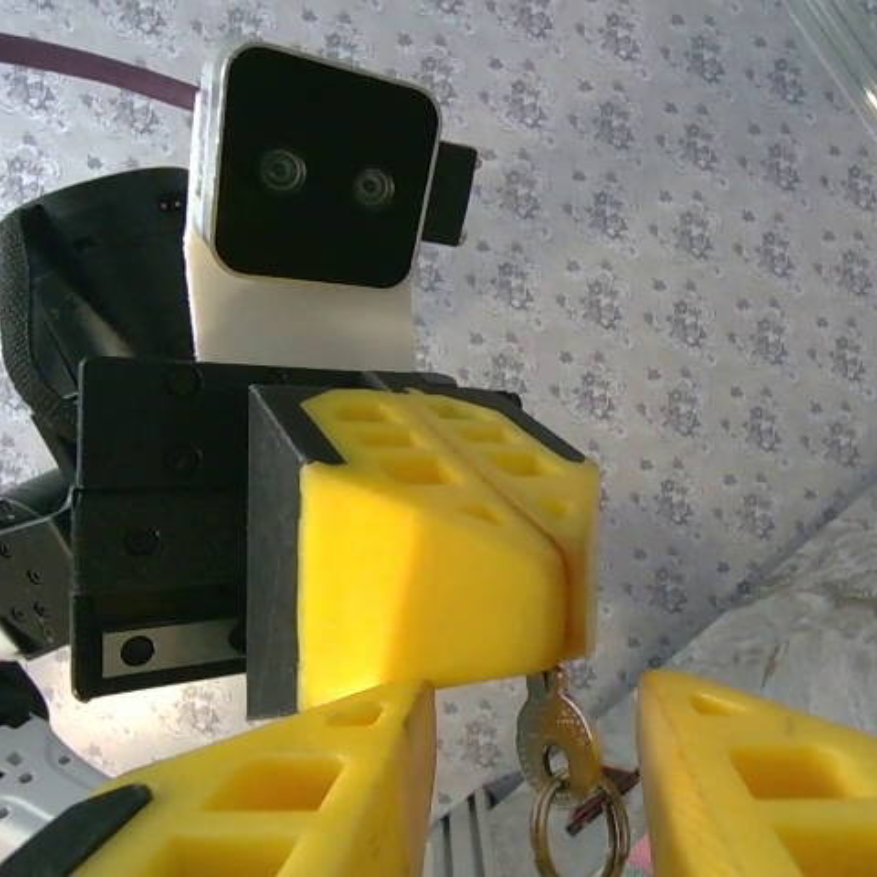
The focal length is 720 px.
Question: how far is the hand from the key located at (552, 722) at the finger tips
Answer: Right now, the key located at (552, 722) is 0.3 cm from the gripper tips.

